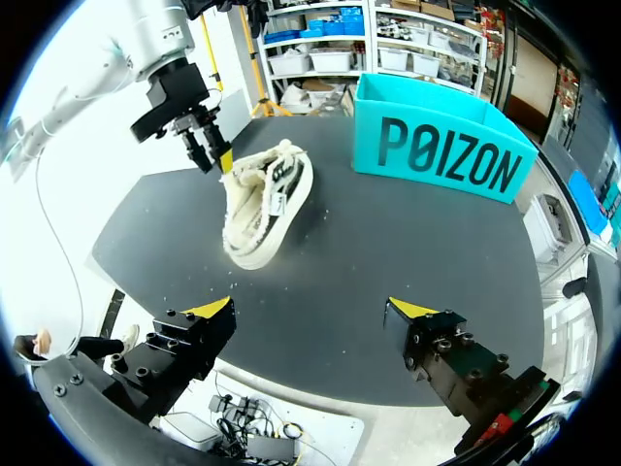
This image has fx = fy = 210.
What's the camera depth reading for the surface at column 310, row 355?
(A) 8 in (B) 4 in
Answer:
A
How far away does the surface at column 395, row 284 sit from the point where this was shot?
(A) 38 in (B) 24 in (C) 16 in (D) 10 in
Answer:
D
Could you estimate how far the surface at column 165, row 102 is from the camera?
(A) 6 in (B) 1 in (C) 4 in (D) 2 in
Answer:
A
